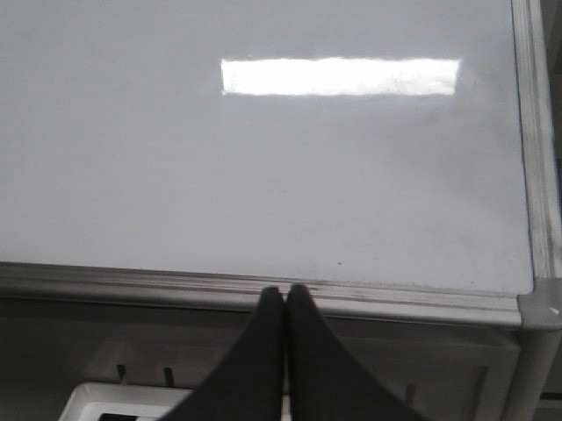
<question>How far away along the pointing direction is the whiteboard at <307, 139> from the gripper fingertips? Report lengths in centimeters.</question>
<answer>Approximately 18.7 cm.</answer>
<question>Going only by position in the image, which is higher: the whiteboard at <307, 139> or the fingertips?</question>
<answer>The whiteboard at <307, 139> is higher in the image.</answer>
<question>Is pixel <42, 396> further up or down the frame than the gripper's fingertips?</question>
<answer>Pixel <42, 396> is further down in the frame.</answer>
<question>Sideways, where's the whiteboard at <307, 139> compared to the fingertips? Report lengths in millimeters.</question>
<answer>I'd say 18 mm to the right.</answer>
